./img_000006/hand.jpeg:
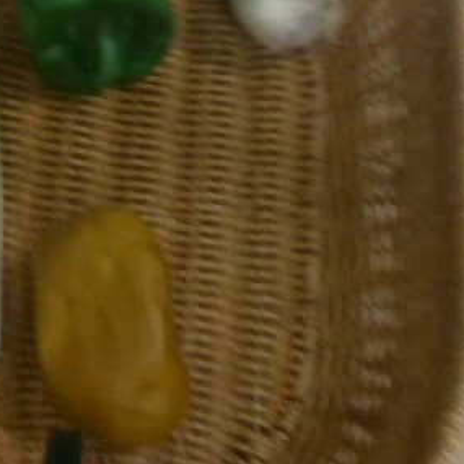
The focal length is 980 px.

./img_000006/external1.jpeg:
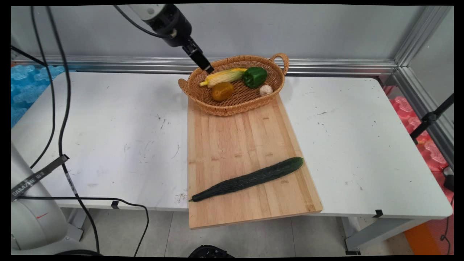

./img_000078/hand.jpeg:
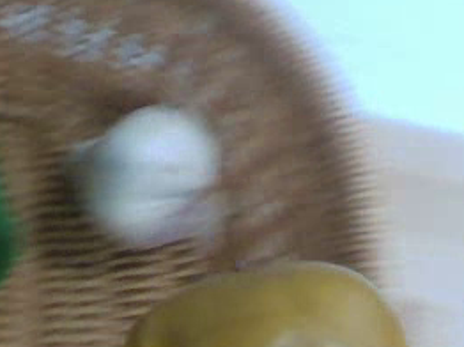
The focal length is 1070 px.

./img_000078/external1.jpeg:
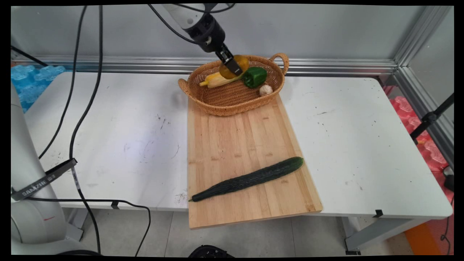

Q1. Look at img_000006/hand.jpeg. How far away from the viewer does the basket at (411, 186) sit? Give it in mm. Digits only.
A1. 381

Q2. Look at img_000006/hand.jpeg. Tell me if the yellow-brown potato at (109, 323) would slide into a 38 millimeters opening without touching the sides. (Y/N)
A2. N

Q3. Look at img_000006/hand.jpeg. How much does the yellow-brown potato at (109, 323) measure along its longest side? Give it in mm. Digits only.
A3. 90

